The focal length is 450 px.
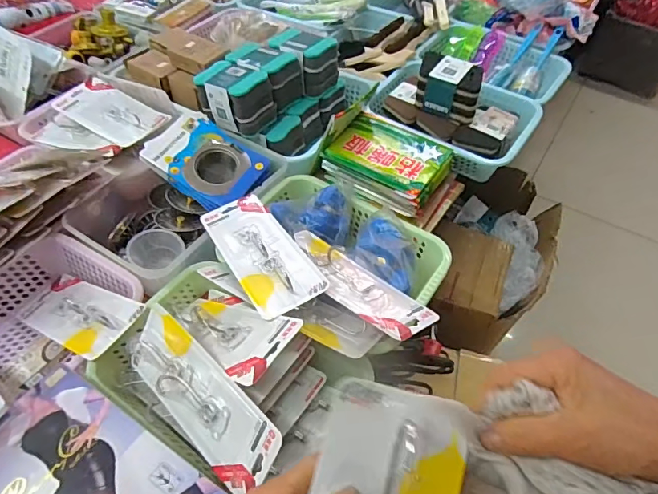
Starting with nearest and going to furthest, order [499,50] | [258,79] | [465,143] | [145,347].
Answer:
[145,347] < [258,79] < [465,143] < [499,50]

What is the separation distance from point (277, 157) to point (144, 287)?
12.31 inches

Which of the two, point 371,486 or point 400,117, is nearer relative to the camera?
point 371,486

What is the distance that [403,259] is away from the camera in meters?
0.653

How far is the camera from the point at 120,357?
1.899 feet

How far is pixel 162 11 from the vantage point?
3.753 ft

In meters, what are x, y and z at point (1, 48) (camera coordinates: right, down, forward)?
(-0.641, -0.388, 0.883)

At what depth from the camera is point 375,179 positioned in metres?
0.742

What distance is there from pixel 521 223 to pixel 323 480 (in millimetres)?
896

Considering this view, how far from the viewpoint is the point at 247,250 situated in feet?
1.975

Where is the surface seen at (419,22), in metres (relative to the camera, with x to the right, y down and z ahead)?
(0.222, -0.552, 1.112)

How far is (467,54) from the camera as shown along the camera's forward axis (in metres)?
1.120

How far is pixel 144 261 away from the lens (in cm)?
70.6

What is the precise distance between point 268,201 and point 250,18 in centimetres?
58.9

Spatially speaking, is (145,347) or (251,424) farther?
(145,347)

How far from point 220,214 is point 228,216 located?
15 mm

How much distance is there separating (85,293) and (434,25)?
97.0 centimetres

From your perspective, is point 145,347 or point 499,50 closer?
point 145,347

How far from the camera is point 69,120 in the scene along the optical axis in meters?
0.870

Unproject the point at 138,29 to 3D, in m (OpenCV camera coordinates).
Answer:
(-0.459, -0.525, 1.088)

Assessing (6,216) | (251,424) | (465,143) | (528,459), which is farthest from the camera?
(465,143)

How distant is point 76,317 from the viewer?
0.614 m

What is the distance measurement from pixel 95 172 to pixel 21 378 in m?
0.326
